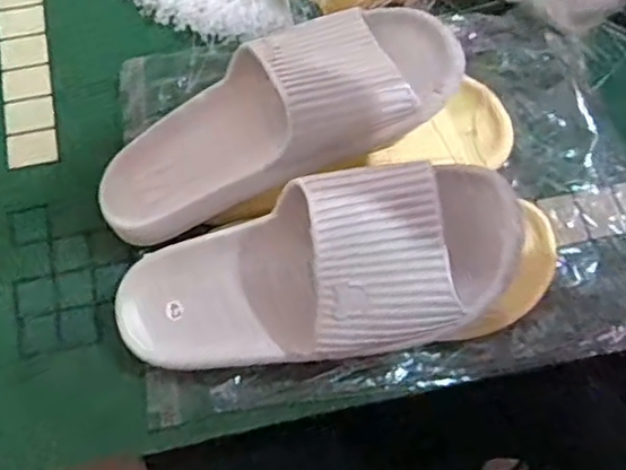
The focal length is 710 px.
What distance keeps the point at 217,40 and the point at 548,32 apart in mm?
265

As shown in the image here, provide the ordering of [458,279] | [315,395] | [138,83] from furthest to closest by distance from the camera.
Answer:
[138,83] → [315,395] → [458,279]

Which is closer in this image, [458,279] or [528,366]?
[458,279]

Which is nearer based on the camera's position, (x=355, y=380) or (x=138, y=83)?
(x=355, y=380)

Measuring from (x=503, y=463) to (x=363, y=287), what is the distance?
0.870 feet

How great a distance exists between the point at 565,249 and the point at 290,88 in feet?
0.79

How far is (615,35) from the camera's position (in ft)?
2.00

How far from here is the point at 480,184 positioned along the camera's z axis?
438mm

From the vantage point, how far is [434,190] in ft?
1.41

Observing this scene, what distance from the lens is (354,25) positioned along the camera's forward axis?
48.0 centimetres

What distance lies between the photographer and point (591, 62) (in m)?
0.57

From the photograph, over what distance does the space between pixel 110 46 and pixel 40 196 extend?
0.14 meters

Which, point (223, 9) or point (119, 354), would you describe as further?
point (223, 9)

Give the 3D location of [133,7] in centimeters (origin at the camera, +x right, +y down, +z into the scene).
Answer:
(-15.5, -19.7, 60.9)

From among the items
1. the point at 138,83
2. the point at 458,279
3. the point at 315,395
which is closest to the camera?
the point at 458,279

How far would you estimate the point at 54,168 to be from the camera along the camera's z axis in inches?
22.00

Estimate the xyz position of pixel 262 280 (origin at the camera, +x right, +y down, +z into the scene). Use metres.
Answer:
(-0.033, 0.030, 0.467)

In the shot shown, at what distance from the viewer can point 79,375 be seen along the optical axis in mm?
503

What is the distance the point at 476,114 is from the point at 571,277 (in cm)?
14.1

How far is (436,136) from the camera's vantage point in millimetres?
530

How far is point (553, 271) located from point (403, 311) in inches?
6.00

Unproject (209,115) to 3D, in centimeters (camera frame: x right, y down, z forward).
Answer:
(-7.3, -8.4, 49.9)

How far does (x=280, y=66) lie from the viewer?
45.1 centimetres
